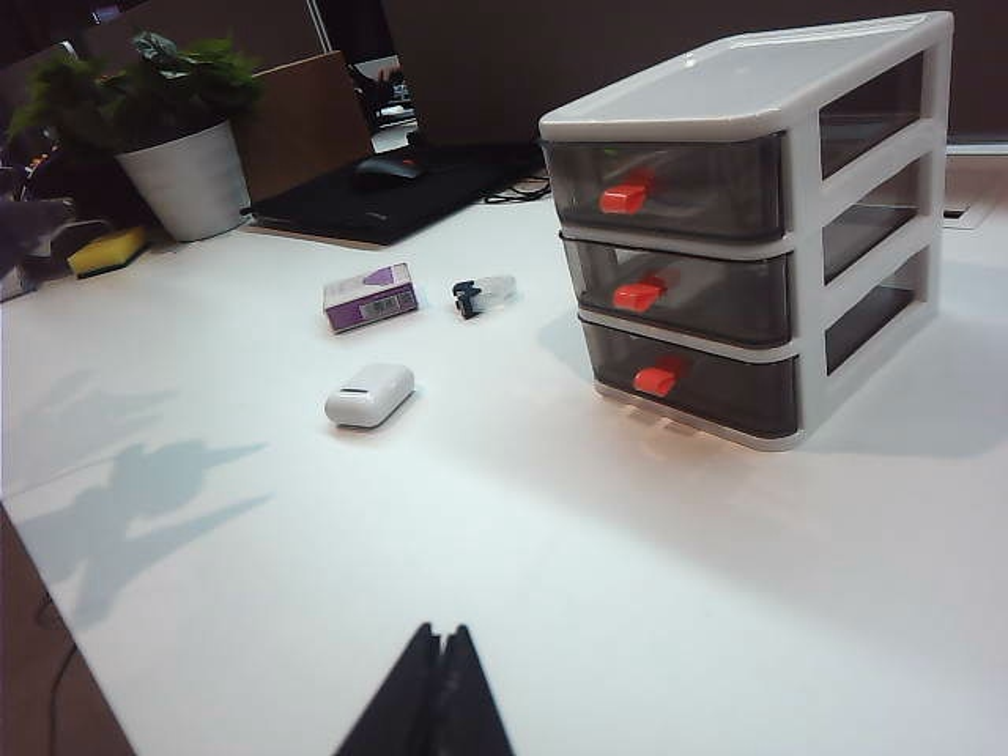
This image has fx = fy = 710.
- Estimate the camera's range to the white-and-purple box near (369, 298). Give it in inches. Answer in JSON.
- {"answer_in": 23.0}
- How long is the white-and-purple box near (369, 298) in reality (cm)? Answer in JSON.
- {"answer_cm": 7.2}
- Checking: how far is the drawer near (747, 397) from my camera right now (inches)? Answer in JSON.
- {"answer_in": 13.2}
